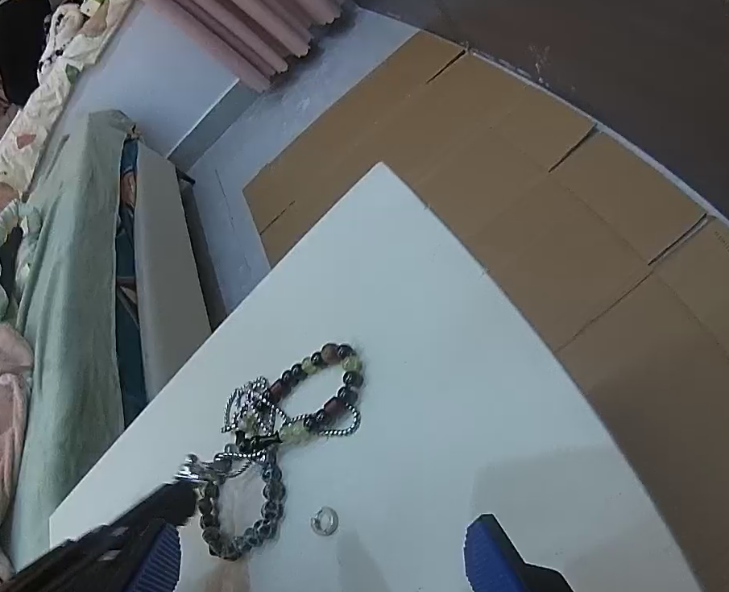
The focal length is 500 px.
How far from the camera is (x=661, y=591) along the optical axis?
0.376 ft

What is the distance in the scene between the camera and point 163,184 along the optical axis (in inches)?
54.18

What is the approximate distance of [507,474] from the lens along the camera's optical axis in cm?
16.9

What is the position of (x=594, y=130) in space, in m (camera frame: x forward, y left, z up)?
(0.765, -0.399, 0.303)

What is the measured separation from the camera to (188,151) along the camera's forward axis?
1.70m

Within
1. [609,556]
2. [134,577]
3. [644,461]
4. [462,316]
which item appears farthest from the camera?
[644,461]

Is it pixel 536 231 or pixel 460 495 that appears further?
pixel 536 231

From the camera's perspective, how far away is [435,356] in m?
0.21

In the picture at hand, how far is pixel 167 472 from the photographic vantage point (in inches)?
11.61

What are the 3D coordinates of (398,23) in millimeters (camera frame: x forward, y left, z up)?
(1335, -117, 830)

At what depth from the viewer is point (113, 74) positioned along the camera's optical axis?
1404 mm

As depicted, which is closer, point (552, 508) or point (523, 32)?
point (552, 508)

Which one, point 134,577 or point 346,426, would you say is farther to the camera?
point 346,426

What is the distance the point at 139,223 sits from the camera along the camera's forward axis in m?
1.07

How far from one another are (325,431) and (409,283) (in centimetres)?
8.2

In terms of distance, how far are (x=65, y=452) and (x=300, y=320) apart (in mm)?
399

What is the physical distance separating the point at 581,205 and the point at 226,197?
104.5 cm

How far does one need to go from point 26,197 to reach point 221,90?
809mm

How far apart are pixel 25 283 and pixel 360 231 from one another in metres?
0.85

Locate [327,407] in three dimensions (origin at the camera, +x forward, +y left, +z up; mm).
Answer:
(230, 17, -53)

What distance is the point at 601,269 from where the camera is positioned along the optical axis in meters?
0.66

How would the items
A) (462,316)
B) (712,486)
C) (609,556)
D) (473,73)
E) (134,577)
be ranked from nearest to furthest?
(134,577) < (609,556) < (462,316) < (712,486) < (473,73)

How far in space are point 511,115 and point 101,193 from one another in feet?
2.92
